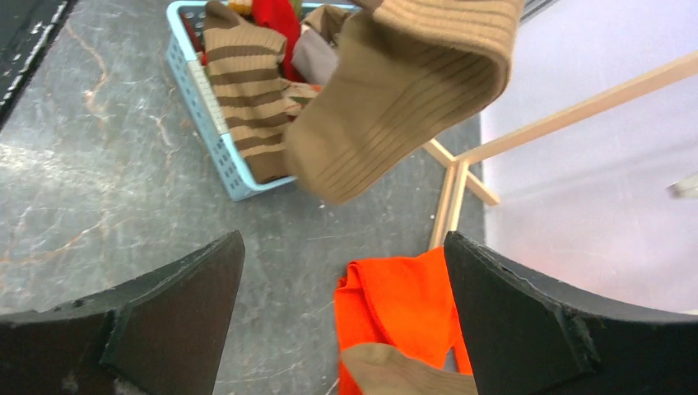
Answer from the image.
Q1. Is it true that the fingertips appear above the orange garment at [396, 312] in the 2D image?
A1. yes

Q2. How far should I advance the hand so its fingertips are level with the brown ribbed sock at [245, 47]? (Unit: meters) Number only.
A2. 0.246

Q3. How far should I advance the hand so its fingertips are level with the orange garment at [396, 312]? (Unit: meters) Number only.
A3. 0.102

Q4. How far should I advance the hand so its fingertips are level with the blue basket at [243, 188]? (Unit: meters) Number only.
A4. 0.164

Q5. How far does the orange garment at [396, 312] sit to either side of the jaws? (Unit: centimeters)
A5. 6.7 right

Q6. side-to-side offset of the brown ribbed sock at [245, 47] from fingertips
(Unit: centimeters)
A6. 9.6 left

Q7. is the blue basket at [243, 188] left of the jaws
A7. yes

